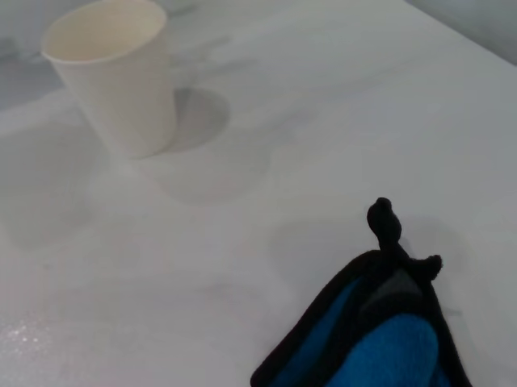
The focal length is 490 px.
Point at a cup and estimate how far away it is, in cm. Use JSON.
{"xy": [107, 47], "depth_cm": 31.5}
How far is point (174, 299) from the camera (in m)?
0.260
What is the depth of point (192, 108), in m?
0.366
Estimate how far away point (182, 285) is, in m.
0.265
